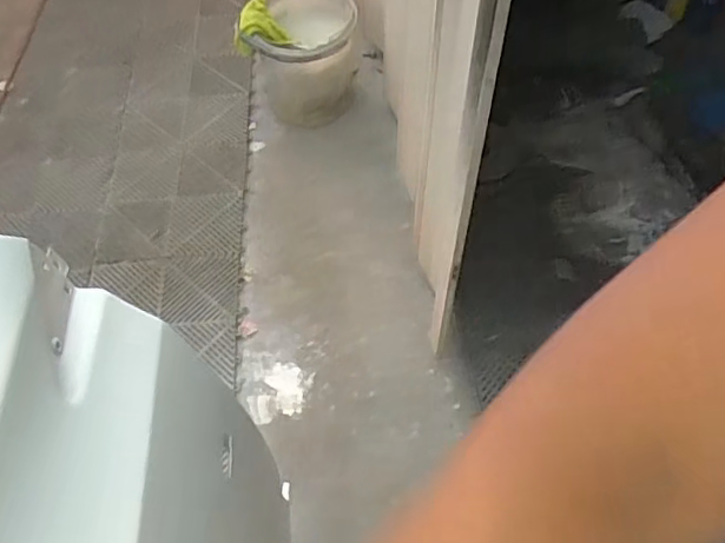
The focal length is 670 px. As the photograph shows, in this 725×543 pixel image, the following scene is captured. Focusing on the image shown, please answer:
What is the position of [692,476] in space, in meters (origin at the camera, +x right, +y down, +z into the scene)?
(0.097, 0.061, 0.208)

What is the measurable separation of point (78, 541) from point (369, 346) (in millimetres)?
1089

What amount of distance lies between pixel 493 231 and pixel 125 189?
1016 mm

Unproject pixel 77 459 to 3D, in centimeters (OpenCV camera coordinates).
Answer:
(-24.1, 16.0, 55.7)

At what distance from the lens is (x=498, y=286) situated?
166.3 cm

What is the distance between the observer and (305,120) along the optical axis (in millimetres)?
1859

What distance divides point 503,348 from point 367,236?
478mm

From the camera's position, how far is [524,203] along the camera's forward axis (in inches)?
69.50

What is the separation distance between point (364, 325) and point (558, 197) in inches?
23.98

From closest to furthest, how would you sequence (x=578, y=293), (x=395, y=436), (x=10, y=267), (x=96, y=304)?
1. (x=10, y=267)
2. (x=96, y=304)
3. (x=395, y=436)
4. (x=578, y=293)

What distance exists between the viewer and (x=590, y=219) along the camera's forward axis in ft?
5.767

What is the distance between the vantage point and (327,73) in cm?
179.6

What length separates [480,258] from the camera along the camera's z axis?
169.6cm

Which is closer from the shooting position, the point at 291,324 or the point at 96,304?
the point at 96,304

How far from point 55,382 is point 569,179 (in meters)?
1.509

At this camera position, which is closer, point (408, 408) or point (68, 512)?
point (68, 512)

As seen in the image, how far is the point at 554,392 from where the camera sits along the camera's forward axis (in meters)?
0.218

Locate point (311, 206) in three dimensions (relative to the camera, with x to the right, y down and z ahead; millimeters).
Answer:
(-145, -183, 1886)

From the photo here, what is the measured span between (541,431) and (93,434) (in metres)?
0.464

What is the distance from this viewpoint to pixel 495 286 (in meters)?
1.660

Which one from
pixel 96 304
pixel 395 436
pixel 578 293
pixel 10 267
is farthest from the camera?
pixel 578 293

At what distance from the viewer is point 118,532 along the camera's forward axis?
0.576 meters

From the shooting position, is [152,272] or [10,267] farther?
[152,272]
